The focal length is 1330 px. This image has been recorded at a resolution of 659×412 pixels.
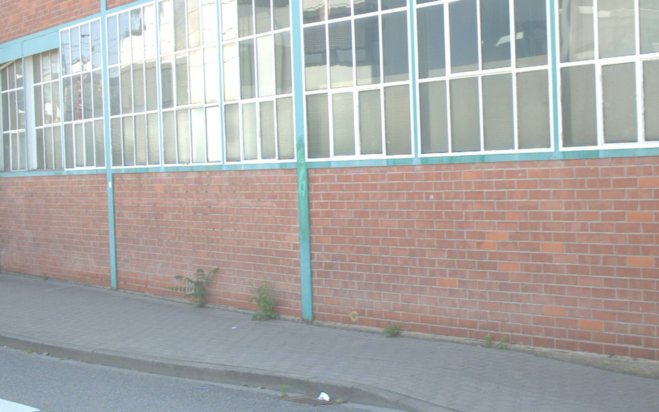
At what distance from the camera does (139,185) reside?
1674cm

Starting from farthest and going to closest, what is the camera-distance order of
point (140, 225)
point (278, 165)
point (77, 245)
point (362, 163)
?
point (77, 245) > point (140, 225) > point (278, 165) > point (362, 163)

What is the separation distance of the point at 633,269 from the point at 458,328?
201 centimetres

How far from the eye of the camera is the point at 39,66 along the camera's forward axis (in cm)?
2007

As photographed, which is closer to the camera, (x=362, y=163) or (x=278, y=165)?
(x=362, y=163)

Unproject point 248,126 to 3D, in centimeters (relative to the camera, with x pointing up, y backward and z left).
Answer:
(86, -1438, 88)

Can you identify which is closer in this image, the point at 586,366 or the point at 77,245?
the point at 586,366

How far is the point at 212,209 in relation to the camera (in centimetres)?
1495

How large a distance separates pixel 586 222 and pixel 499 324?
1.31 m

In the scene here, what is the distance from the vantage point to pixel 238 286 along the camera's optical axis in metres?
14.4

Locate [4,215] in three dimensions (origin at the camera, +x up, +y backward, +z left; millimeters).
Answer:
(-152, -21825, 5296)

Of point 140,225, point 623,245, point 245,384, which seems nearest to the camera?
point 623,245

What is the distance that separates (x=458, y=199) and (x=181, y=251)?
17.3 feet

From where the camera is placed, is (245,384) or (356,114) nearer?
(245,384)

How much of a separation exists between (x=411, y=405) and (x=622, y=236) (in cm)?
206

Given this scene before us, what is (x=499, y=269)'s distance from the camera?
35.9 feet

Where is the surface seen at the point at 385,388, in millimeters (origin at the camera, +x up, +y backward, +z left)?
(-1321, -9734, -410)

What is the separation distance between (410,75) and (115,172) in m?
5.93

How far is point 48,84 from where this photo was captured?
1995cm

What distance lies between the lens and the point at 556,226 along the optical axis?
10.4 metres

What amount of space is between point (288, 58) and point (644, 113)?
4636 millimetres

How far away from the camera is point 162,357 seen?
11833mm

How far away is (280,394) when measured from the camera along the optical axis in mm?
10332
